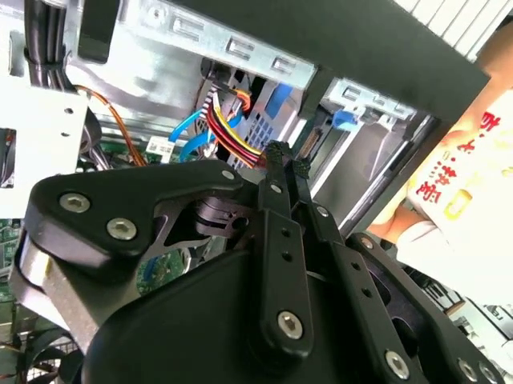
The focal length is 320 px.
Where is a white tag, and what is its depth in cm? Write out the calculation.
Position in the image: (159, 146)
Opposite edges: (147, 144), (171, 153)
Size in pixels = √((171 - 147)² + (153 - 144)²) = 26 px
Real size ≈ 2.2 cm
Depth = focal length · real size / size in pixels = 320 · 2.2 / 26 = 27.1 cm
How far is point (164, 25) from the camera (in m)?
0.103
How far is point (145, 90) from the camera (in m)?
0.285
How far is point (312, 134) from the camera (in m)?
0.198
